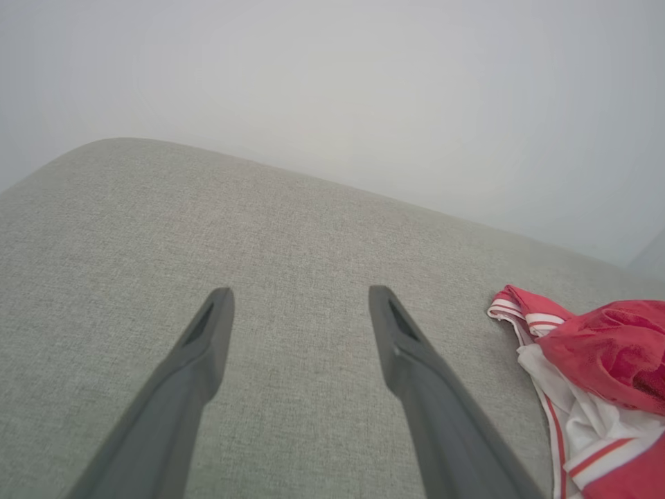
### Report the depth value at the garment at (x=647, y=354). In centimetres, please. Answer in a sentence.
The garment at (x=647, y=354) sits 19.0 cm from the camera.

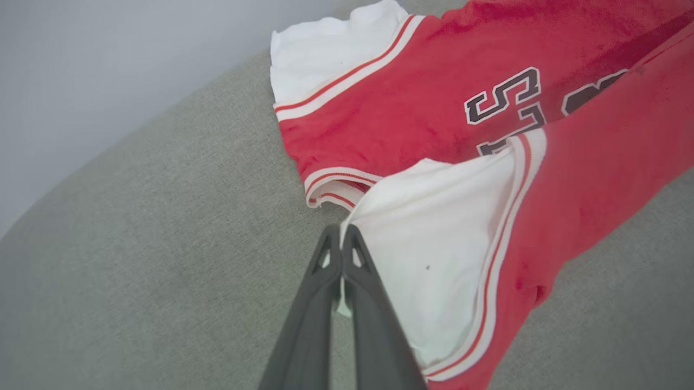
### Report the depth value at the pale wall at (x=108, y=65). In centimetres, please. Answer in a sentence.
The pale wall at (x=108, y=65) sits 30.1 cm from the camera.

